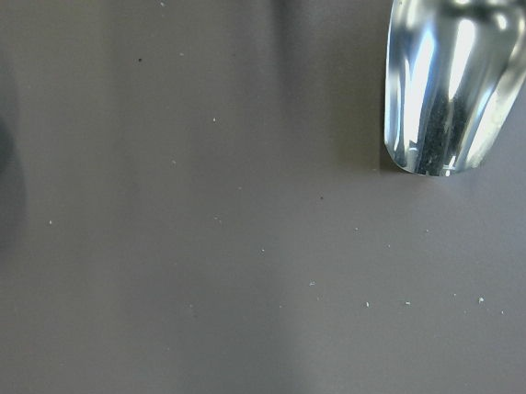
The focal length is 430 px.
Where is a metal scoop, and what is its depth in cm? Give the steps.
Pixel: (461, 57)
Edges: (386, 84), (520, 88)
Span in the image = √((520 - 386)² + (88 - 84)²) = 134 px
Actual span ≈ 8.7 cm
Depth = focal length × actual span / span in the image = 430 × 8.7 / 134 = 27.9 cm
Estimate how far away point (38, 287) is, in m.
0.320
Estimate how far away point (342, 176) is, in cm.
31.2
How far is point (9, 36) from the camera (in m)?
0.318
